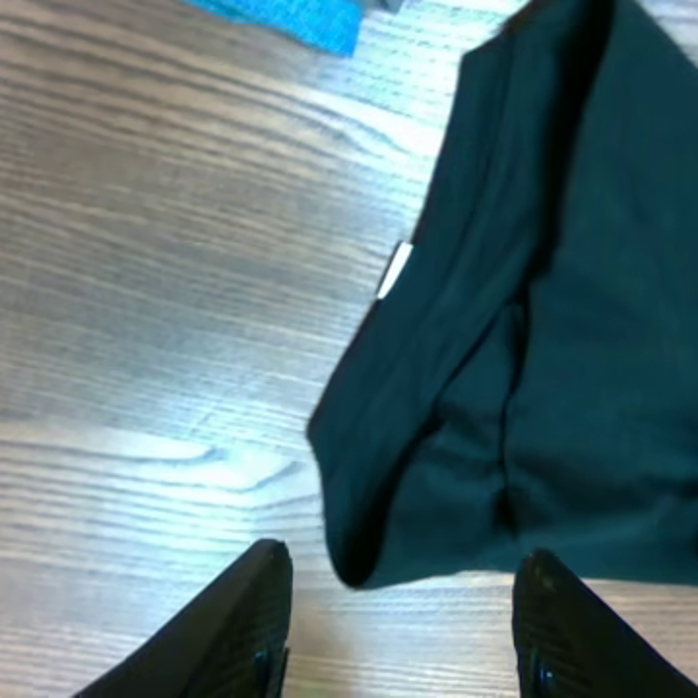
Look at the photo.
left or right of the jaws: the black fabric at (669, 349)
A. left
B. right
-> B.
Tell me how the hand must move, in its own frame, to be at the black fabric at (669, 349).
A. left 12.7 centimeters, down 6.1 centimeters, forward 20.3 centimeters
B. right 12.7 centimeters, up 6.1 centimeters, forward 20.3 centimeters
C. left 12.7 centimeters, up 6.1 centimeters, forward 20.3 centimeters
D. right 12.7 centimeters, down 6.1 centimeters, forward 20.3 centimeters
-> D.
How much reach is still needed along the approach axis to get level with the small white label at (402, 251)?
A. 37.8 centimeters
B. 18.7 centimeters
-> B.
